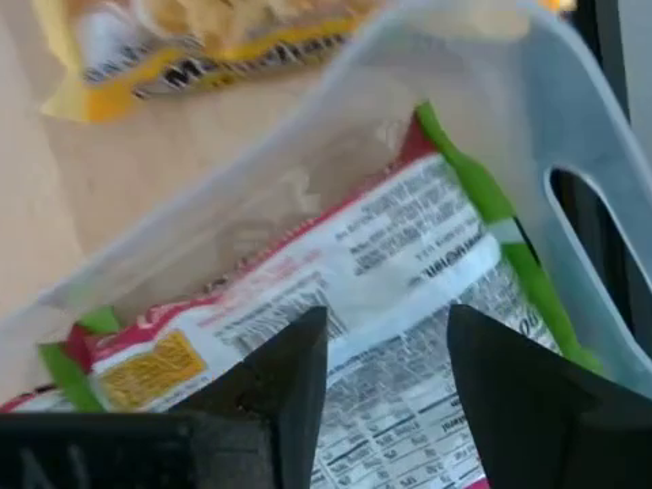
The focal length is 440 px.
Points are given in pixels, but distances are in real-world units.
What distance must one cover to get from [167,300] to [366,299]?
7.5 cm

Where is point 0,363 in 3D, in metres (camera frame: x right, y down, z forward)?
(-0.117, 0.043, 0.161)

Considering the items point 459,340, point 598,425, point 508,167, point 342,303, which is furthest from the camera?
point 508,167

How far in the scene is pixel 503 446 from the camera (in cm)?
7.6

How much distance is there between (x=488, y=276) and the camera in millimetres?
118

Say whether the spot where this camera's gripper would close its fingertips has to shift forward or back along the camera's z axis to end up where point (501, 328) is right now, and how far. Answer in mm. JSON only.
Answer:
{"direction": "back", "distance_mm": 21}

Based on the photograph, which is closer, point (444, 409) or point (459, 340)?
point (459, 340)

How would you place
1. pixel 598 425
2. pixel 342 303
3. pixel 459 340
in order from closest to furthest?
pixel 598 425 → pixel 459 340 → pixel 342 303

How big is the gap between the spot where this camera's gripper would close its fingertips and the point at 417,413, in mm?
31

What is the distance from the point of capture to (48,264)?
0.155m

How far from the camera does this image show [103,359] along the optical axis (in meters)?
0.125

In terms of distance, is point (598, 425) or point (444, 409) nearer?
point (598, 425)

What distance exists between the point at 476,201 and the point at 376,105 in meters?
0.046

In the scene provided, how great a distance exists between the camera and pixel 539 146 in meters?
0.137

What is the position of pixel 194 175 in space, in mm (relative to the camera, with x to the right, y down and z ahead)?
(-43, -23, 148)

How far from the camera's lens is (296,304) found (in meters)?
0.119

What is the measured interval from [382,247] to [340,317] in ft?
0.071

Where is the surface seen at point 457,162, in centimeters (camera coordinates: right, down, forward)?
(3.7, -2.3, 12.4)

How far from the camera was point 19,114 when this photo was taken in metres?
0.147

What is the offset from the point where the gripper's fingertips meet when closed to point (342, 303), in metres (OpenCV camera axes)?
(-0.010, -0.004, 0.010)

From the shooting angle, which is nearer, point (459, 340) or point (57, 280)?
point (459, 340)

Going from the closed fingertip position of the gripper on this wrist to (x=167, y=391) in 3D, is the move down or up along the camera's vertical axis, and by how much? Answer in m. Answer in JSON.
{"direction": "down", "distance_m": 0.021}

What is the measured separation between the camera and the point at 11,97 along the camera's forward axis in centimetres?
14.6

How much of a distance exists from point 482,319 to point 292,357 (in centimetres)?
4.3

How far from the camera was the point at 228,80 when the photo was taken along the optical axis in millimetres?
137

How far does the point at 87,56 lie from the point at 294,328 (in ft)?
0.290

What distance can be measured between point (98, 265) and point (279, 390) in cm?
11.6
